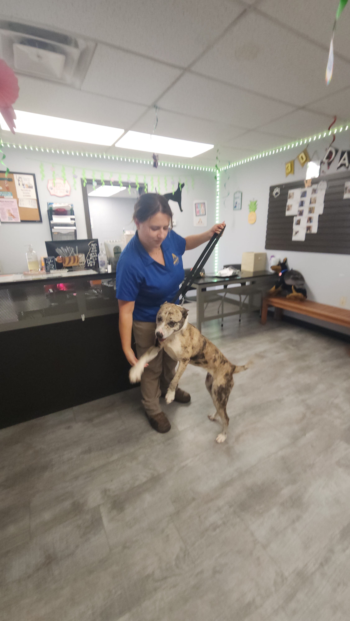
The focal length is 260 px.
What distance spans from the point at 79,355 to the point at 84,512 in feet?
3.19

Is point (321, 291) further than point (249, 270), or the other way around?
point (249, 270)

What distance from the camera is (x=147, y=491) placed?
4.53 feet

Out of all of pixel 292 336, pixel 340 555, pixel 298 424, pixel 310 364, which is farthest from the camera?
pixel 292 336

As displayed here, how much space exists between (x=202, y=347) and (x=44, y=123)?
286 centimetres

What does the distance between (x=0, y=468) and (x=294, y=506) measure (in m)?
1.68

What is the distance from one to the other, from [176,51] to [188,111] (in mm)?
833

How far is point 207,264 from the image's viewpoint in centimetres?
530

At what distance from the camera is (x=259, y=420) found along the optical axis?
1.90 meters

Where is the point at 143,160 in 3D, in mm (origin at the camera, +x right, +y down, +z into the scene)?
(-506, -2414, 4102)

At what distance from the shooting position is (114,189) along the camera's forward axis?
17.6ft

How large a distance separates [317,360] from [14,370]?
9.26 ft

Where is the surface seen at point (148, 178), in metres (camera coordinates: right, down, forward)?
(-0.44, -2.23, 4.30)

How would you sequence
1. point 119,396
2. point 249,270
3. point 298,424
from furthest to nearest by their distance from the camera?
point 249,270
point 119,396
point 298,424

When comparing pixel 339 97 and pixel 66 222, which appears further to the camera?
pixel 66 222

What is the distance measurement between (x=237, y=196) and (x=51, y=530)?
4.77 metres

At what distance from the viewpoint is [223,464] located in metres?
1.54

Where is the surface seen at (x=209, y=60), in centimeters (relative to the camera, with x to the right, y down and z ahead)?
(23, -166, 169)

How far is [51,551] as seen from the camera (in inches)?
44.8

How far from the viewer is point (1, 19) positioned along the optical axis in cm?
135

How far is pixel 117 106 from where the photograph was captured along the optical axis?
2.26 m

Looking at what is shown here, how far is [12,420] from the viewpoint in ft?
6.04
